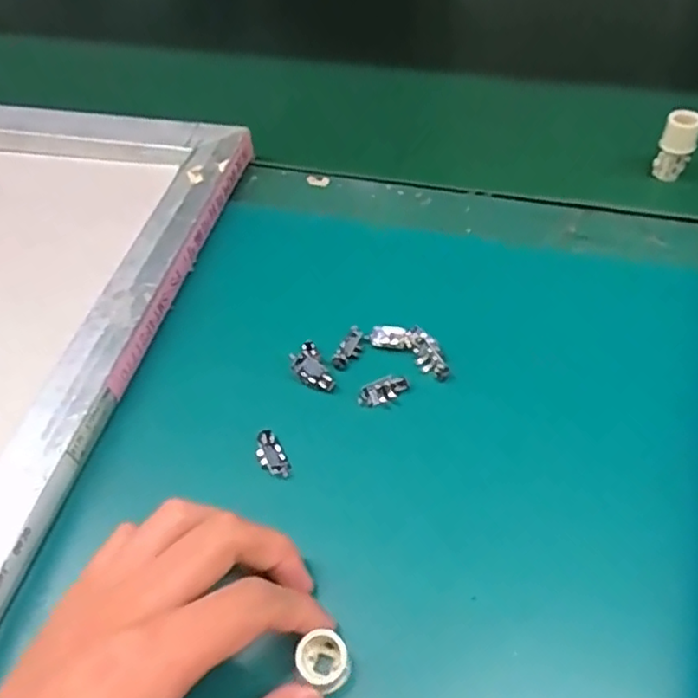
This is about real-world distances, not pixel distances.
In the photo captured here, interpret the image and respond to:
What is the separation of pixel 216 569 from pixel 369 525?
96mm

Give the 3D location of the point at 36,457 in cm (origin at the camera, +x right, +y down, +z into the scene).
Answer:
(-14.4, 5.0, 29.6)

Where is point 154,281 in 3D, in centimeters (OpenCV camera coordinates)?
(-10.8, -3.7, 35.8)

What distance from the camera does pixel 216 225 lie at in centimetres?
41.4

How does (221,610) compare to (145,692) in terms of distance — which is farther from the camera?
(221,610)

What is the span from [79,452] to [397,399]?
0.156m

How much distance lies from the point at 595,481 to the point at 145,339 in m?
0.246

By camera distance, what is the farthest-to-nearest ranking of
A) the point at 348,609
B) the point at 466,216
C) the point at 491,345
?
the point at 466,216, the point at 491,345, the point at 348,609

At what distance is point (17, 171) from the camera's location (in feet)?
1.618

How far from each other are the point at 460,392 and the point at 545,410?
0.046 m

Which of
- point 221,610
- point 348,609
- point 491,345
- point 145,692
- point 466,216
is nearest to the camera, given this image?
point 145,692

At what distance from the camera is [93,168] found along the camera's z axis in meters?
0.464

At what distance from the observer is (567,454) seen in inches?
12.80

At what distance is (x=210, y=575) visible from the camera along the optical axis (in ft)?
0.766

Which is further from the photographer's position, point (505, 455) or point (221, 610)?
point (505, 455)

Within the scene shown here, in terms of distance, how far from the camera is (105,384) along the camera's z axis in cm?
31.9

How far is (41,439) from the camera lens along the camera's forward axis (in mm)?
302

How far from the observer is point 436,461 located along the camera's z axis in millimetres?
321

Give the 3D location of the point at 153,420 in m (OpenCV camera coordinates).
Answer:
(-0.101, 0.037, 0.331)

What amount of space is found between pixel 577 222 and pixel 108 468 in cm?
30.0

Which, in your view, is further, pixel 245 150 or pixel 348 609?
pixel 245 150

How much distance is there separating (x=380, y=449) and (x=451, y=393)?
0.157 feet

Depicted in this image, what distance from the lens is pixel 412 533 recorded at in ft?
1.027
